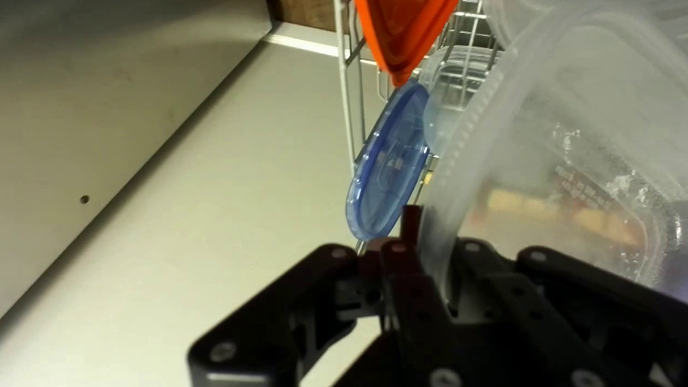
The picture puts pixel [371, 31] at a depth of twenty-eight centimetres.
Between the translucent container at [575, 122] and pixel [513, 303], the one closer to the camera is pixel [513, 303].
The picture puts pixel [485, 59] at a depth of thirty-five centimetres.
